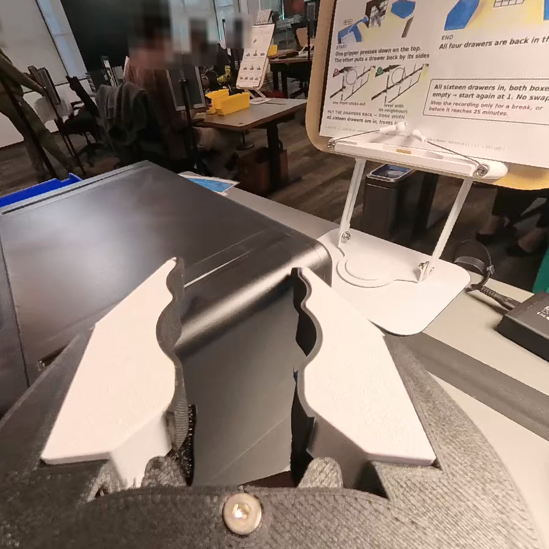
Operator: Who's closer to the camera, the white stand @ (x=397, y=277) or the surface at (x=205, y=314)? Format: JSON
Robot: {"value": "surface at (x=205, y=314)"}
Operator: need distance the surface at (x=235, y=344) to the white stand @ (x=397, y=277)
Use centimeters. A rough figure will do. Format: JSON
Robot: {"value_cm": 37}
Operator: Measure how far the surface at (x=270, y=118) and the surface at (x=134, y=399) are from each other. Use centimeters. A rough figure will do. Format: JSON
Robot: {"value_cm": 261}
